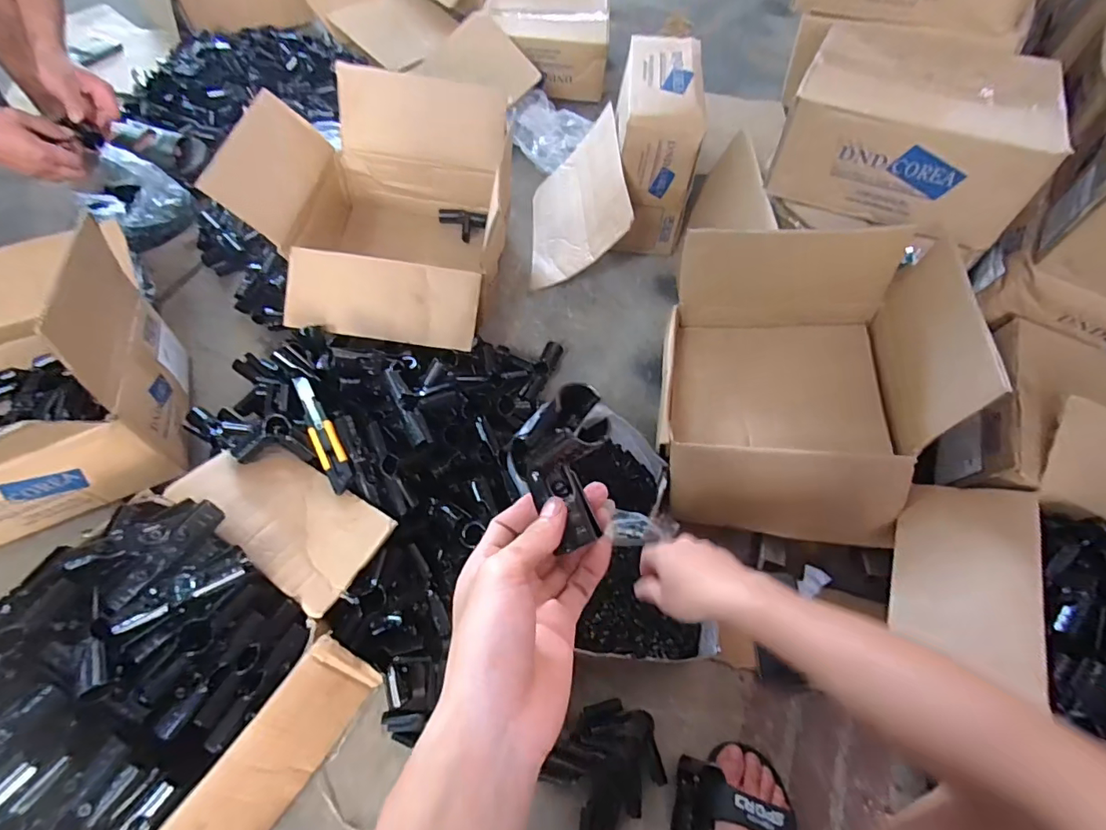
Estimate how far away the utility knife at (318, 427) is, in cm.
69.0
